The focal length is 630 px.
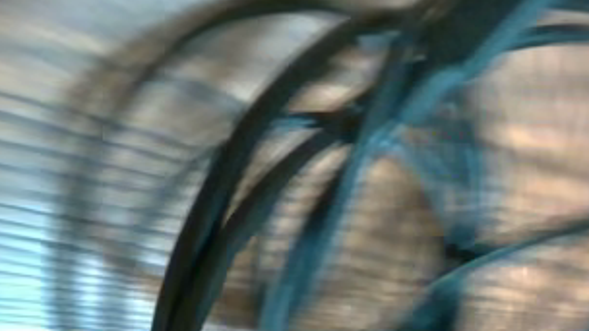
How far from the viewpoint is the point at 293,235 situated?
175 millimetres

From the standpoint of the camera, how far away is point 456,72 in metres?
0.162

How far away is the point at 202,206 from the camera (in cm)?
14.6

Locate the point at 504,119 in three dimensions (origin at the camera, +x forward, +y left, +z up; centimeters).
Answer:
(18.3, -5.5, 1.2)

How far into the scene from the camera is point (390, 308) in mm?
197

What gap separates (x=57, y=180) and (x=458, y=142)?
0.348ft

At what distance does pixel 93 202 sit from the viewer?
0.497 ft

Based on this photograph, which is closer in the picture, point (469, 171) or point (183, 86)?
point (183, 86)

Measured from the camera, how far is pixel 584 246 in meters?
0.214

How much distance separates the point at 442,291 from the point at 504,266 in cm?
2.0

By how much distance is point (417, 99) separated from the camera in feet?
0.539

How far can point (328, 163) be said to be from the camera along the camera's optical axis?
0.168 meters

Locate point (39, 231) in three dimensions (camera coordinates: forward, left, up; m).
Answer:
(0.149, 0.064, -0.017)

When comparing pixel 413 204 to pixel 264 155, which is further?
pixel 413 204

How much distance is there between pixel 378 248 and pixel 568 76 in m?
0.067

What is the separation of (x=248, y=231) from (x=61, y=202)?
1.85 inches

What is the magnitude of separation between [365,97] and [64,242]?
0.276 ft

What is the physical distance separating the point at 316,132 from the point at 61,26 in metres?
0.068

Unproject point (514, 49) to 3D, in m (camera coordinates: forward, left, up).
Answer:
(0.174, -0.054, 0.029)

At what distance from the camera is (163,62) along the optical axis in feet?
0.472

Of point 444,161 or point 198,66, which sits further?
point 444,161
